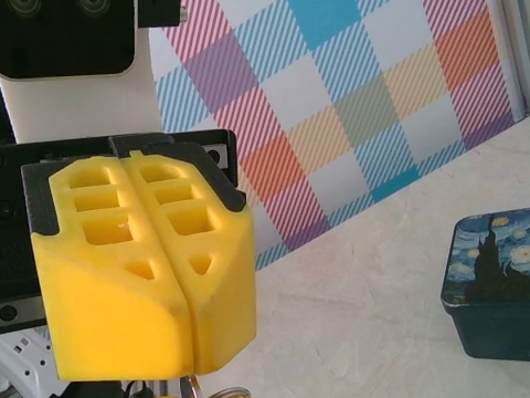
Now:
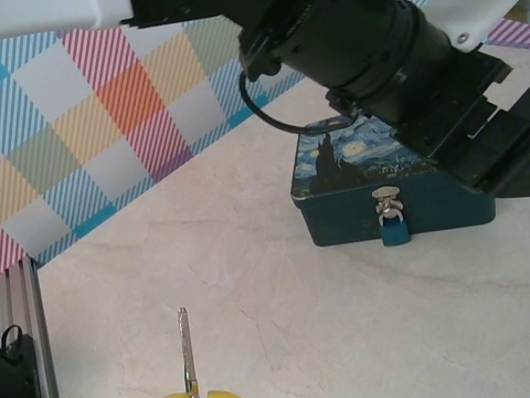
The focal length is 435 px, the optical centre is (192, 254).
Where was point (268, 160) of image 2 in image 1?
[415, 244]
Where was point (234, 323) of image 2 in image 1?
out of view
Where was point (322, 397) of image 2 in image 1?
out of view
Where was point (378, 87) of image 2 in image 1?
out of view
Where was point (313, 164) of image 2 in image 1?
[470, 265]
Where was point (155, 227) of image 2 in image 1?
[284, 299]
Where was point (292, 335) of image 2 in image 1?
out of view
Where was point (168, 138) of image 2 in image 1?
[306, 207]
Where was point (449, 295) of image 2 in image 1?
out of view
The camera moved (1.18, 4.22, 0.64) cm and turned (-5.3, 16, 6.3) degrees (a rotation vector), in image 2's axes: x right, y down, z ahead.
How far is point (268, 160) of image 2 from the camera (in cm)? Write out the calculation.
Match in image 1: (415, 244)
Lens distortion: small
Corrected for the turn = (415, 244) rotated by (5.3, -16, -6.3) degrees = (275, 190)
Parallax in y = 190 - 160 = 30 px
Pixels from centre = 190 - 254 = -64 px
Depth = (focal length * move down - pixels from centre * move ahead) / parallax = (435 * 4.22 - (-64) * 0.64) / 30 = (1835.7 - (-40.96)) / 30 = 1876.66 / 30 = 62.6 cm
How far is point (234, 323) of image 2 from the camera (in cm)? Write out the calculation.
Match in image 1: out of view, so can't triangulate
Depth by eye ~ 45.6 cm
